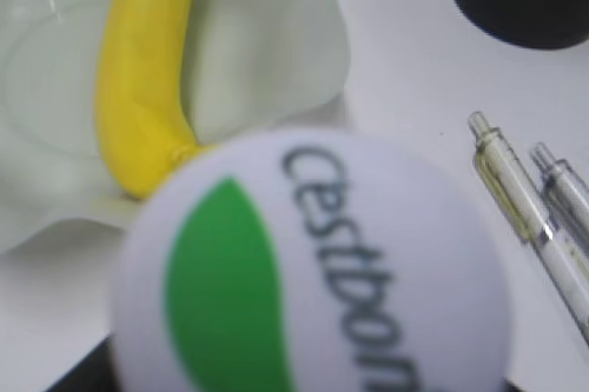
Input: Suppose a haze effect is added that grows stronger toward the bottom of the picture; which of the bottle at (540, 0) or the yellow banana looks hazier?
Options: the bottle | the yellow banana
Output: the yellow banana
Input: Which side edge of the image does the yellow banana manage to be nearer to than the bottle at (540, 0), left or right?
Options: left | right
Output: left
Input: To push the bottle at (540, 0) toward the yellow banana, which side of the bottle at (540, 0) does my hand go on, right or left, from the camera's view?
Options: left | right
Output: right
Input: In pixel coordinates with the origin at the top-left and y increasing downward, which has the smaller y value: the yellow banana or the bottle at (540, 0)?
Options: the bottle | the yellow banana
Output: the bottle
